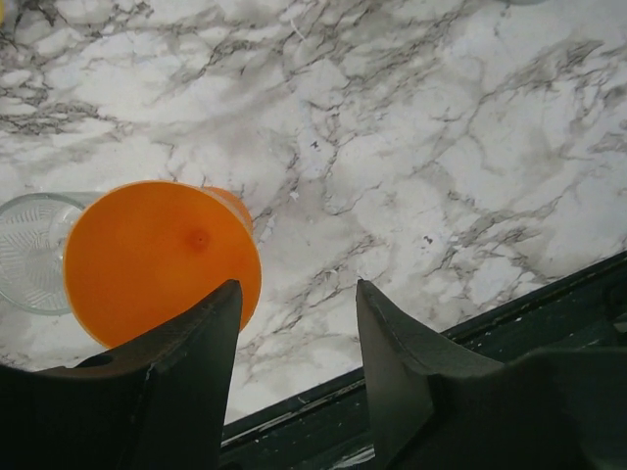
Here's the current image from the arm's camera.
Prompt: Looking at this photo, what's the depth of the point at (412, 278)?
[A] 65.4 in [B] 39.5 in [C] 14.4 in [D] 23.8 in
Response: C

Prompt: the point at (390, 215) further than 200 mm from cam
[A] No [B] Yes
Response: B

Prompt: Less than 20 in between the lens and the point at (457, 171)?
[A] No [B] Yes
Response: B

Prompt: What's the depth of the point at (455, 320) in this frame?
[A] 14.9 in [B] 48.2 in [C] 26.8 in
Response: A

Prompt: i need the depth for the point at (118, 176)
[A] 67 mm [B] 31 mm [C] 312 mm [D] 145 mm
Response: C

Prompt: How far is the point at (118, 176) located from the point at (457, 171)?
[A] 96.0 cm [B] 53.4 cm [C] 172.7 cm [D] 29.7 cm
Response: D

